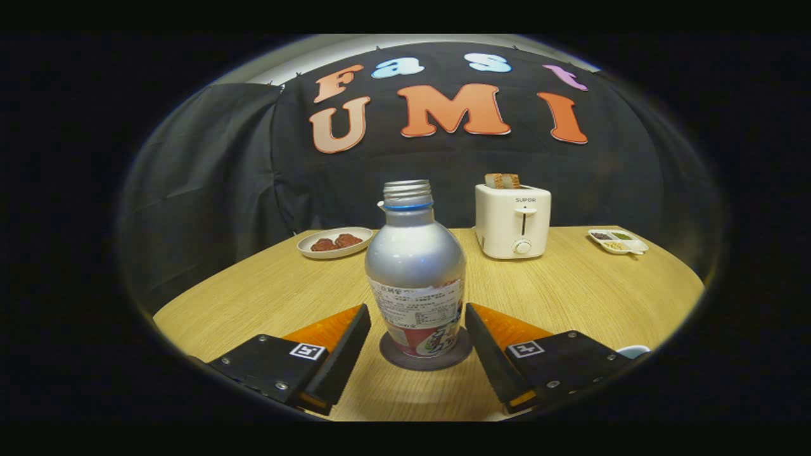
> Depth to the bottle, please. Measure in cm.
11.8 cm
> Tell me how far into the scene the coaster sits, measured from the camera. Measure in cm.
16.1 cm
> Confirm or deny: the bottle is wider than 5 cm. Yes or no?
yes
